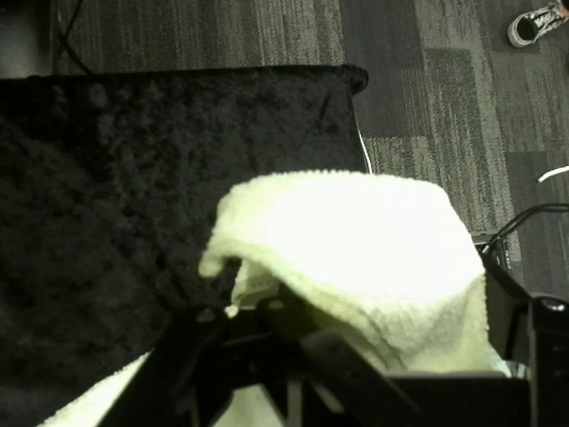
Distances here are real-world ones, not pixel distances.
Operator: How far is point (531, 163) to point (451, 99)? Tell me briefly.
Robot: ~33.6 cm
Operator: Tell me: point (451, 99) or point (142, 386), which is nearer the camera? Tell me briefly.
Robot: That's point (142, 386).
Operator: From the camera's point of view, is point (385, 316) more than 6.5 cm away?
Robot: yes
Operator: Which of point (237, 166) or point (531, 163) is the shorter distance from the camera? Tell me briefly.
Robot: Looks like point (237, 166).
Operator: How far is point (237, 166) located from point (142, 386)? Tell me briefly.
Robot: About 12.8 cm apart.
